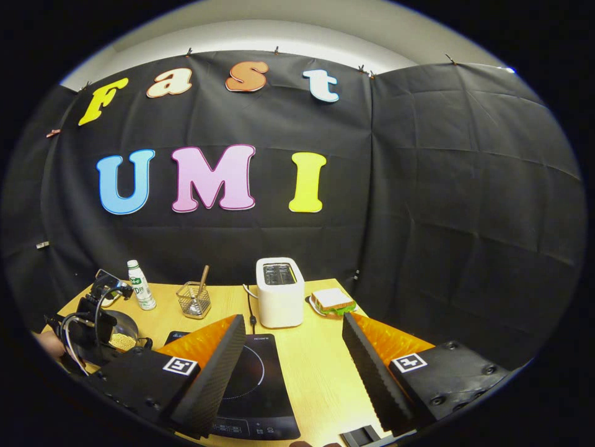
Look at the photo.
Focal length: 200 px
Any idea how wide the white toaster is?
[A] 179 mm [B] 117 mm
B
